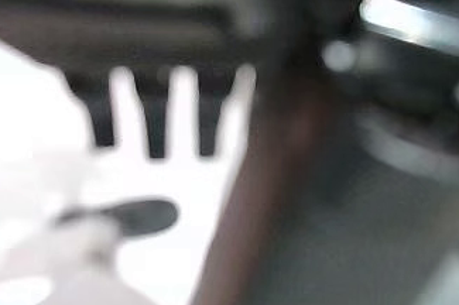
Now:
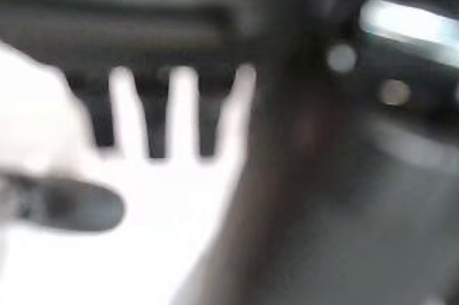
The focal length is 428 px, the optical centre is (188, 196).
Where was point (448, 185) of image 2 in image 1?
on the gripper
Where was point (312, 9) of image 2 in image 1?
on the gripper
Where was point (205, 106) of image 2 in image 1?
on the gripper
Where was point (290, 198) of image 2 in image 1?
on the gripper
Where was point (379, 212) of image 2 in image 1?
on the gripper
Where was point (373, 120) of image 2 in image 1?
on the gripper
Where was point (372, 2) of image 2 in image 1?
on the gripper
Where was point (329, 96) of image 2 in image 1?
on the gripper
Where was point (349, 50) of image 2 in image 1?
on the gripper
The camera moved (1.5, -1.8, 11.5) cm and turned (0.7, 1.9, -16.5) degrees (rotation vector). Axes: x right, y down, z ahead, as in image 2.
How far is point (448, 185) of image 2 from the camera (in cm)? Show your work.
Same point in image 1: it moves with the camera, so can't triangulate
Depth ≈ 5.3 cm
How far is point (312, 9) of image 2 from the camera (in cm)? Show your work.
Same point in image 1: it moves with the camera, so can't triangulate
Depth ≈ 5.0 cm
